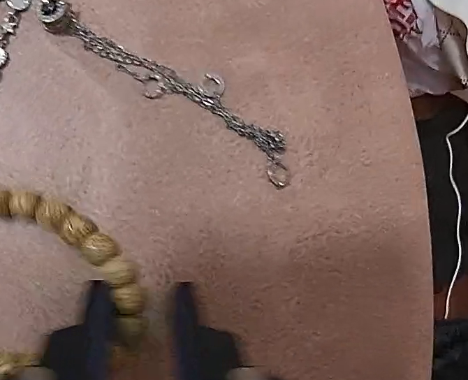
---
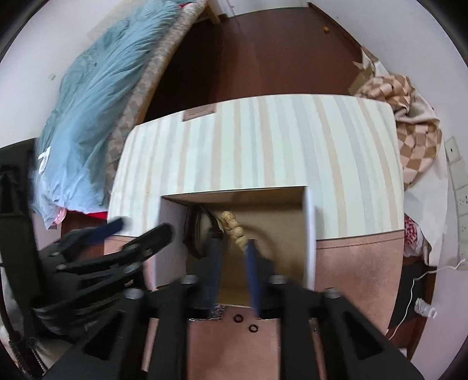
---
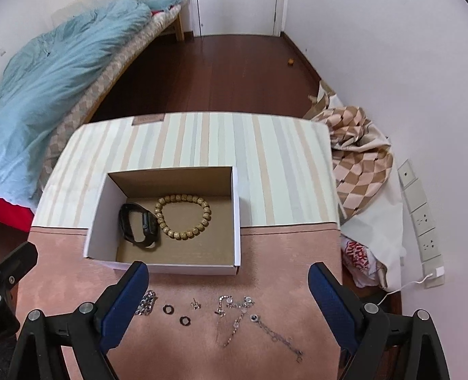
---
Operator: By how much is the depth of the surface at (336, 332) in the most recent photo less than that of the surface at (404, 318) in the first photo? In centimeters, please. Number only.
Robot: 8.3
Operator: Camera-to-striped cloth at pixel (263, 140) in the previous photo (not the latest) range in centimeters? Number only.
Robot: 26.5
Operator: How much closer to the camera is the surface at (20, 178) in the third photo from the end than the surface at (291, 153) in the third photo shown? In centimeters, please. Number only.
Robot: 23.5
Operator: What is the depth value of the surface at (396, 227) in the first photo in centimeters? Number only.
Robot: 14.9
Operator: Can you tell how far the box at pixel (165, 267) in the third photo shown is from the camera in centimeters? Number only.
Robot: 20.3
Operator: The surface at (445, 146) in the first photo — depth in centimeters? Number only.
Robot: 63.8
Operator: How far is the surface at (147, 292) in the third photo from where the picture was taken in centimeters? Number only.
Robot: 23.7
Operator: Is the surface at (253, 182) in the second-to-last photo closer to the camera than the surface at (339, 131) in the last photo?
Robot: yep
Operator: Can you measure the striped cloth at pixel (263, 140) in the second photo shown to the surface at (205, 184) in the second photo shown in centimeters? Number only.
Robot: 11.3
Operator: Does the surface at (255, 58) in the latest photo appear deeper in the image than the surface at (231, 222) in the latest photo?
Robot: yep
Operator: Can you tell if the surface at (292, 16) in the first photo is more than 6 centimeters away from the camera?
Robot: yep
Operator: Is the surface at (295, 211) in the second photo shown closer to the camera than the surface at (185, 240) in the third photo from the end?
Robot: nope
